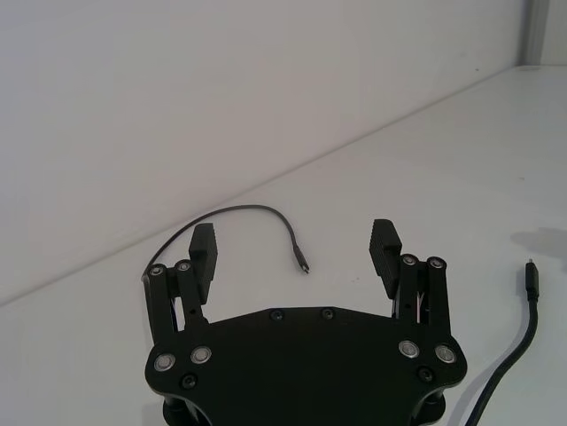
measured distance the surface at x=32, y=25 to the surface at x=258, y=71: 28.3 centimetres
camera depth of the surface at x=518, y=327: 29.9 centimetres
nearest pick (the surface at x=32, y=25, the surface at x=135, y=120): The surface at x=32, y=25
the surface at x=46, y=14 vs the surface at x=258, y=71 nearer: The surface at x=46, y=14
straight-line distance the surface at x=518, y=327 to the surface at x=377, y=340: 26.2 centimetres
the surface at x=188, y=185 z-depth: 53.1 centimetres
